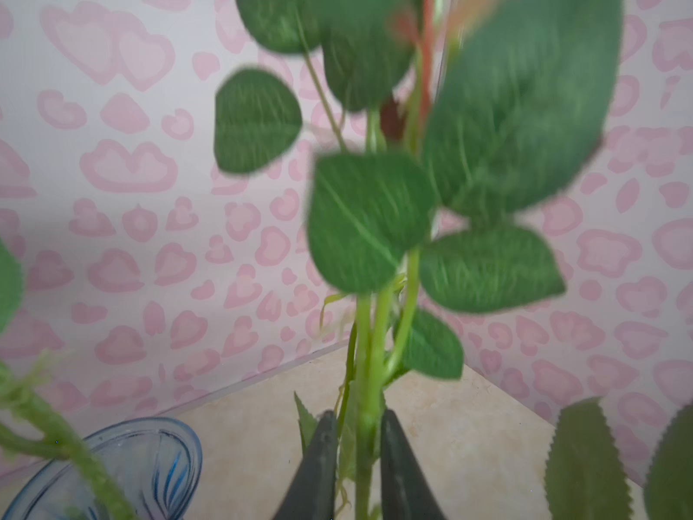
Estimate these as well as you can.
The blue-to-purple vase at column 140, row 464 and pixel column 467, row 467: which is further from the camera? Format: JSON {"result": "pixel column 467, row 467"}
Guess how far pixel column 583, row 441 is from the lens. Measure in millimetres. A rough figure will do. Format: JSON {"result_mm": 99}
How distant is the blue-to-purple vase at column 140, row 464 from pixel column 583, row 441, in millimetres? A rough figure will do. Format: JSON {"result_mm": 265}
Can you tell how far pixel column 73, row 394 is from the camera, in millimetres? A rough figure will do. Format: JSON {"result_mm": 432}
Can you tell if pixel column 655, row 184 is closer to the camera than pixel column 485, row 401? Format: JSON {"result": true}
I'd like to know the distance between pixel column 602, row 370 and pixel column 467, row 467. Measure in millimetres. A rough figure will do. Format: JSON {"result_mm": 305}
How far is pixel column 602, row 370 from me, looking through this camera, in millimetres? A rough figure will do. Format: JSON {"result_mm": 509}
